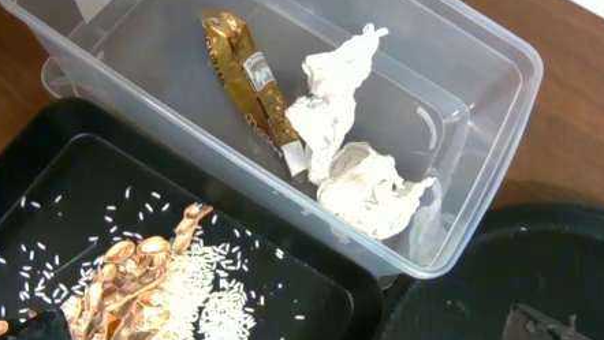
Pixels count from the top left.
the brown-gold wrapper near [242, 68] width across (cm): 3.6
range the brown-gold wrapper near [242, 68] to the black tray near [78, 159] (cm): 14.4
